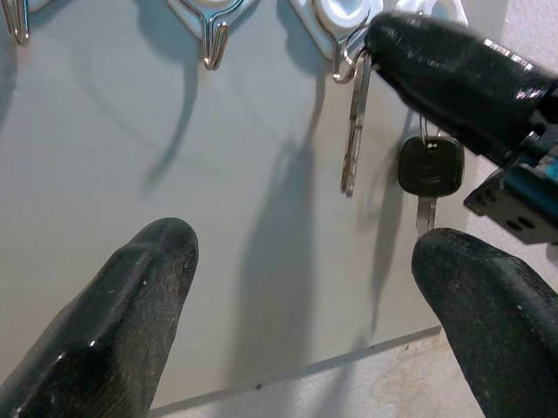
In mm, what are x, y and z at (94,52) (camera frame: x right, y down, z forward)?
(-64, -53, 119)

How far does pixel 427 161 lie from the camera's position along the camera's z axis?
0.195 meters

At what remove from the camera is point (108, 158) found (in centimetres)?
12.9

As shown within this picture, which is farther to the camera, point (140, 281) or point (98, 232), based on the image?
point (98, 232)

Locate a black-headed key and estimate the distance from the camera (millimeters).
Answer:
(430, 166), 196 millimeters

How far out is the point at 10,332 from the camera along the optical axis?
0.418ft

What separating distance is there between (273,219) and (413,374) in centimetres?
17.4

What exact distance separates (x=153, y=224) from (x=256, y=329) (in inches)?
4.09

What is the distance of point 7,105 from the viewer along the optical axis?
0.369 ft

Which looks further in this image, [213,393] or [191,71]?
[213,393]

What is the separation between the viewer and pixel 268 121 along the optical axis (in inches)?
5.99

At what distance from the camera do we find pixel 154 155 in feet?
0.445

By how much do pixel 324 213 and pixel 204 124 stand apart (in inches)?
2.86

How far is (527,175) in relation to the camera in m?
0.123

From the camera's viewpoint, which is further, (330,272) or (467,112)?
(330,272)

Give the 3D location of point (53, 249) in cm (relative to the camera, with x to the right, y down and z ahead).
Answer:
(-8.3, 1.5, 12.7)

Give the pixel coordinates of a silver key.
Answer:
[352, 123]

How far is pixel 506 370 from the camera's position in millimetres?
66
